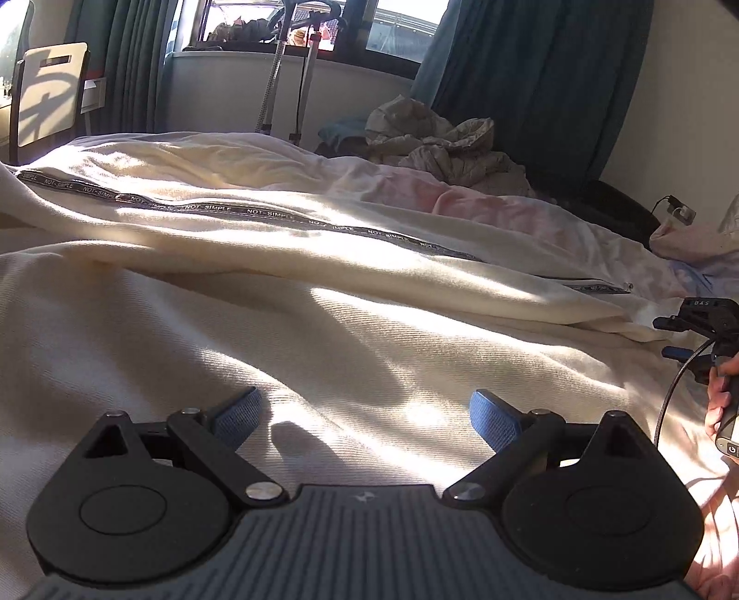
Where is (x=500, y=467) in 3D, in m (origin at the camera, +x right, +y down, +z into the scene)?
(0.031, 0.036, 0.069)

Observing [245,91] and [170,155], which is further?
[245,91]

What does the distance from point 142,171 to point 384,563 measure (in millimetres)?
462

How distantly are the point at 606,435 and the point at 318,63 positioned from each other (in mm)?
1700

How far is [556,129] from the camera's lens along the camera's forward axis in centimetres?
145.5

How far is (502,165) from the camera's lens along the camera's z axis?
3.745 ft

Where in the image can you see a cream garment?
(324,333)

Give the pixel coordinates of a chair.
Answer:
[42, 97]

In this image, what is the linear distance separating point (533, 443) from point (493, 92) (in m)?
1.75

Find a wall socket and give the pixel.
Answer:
(679, 213)

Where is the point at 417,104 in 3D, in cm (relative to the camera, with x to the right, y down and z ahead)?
(21.2, -82.8, 121.3)

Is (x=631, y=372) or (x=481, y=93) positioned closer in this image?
(x=631, y=372)

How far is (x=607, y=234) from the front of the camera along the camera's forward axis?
69.9cm

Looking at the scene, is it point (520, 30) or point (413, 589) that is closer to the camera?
point (413, 589)

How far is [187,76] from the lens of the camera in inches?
47.34

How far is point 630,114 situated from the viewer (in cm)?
130.6

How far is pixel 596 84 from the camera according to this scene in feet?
4.16

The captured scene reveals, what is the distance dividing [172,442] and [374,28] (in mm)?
1888

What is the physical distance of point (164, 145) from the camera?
0.38 metres

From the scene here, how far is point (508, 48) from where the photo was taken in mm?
1184
